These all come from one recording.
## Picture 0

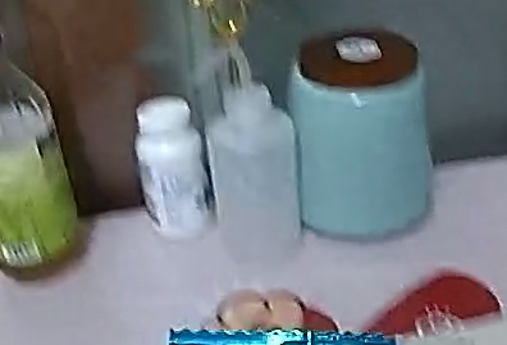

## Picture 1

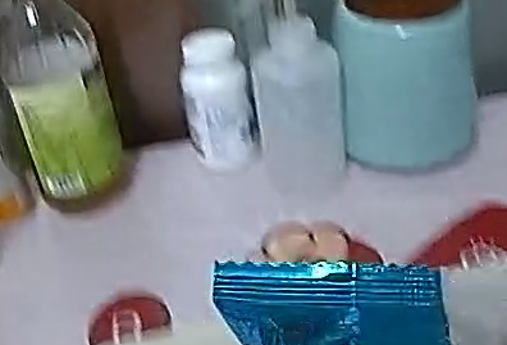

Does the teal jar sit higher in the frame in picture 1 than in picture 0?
yes
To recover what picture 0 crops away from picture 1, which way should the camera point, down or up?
down
